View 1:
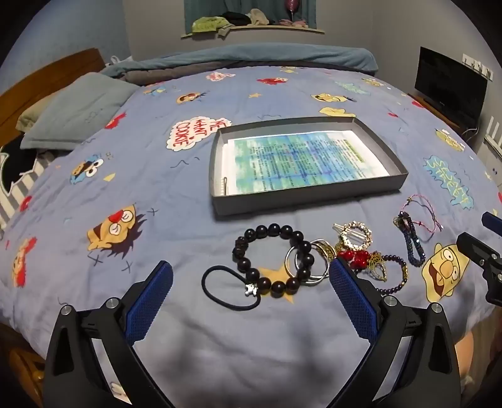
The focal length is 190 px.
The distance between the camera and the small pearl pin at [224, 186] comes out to 28.3 centimeters.
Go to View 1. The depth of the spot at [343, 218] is 22.7 centimeters.
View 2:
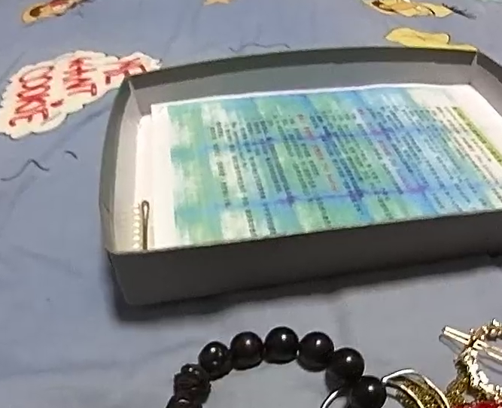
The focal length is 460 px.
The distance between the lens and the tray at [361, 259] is 21.1 centimeters.
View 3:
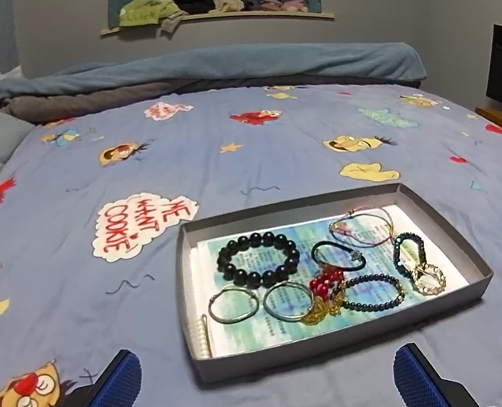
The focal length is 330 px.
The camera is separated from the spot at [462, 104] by 168.7 centimeters.
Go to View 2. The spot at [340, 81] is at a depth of 35.8 centimeters.
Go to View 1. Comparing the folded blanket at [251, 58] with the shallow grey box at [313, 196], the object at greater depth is the folded blanket.
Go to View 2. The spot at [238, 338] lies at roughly 18.7 centimeters from the camera.
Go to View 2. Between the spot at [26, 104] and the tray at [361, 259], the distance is 31.7 centimeters.
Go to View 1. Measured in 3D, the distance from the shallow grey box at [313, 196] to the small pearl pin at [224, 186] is 12.9 centimeters.
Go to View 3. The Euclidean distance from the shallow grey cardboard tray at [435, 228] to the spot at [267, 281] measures 21.4 centimeters.
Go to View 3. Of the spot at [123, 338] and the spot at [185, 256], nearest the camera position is the spot at [123, 338].
